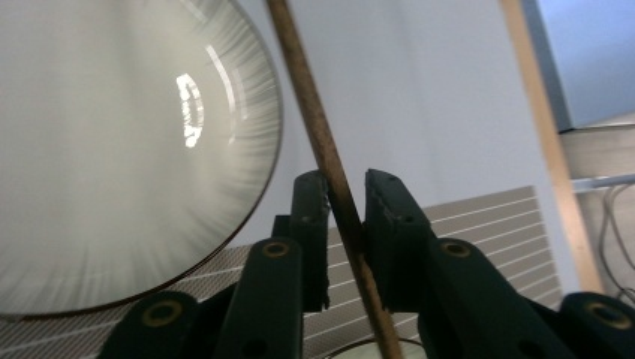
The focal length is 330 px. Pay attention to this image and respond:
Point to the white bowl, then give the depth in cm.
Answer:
(113,150), 16.4 cm

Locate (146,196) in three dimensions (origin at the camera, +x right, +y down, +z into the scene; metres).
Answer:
(-0.087, 0.009, 0.166)

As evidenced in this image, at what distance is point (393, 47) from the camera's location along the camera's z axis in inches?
10.90

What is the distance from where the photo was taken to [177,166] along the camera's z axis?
0.174 meters

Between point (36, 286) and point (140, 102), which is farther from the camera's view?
point (140, 102)

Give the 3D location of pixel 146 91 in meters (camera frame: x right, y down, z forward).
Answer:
(-0.092, -0.047, 0.175)

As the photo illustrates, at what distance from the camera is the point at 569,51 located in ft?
4.754

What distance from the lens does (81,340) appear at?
0.152 m

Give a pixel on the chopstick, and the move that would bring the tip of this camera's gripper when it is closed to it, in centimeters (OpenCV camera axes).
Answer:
(315, 118), offset (-0.9, -2.5, -0.9)

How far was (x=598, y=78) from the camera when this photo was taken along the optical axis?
4.483ft

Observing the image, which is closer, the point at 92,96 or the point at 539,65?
the point at 92,96

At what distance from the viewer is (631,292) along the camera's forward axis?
1.578 meters

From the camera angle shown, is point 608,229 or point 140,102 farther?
point 608,229

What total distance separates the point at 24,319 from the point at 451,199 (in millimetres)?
272

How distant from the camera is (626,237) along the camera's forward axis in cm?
165.5

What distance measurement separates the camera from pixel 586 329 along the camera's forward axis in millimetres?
53

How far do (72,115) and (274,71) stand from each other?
0.103 metres

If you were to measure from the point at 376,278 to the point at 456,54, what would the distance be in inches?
11.51

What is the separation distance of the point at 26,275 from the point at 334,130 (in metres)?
0.183
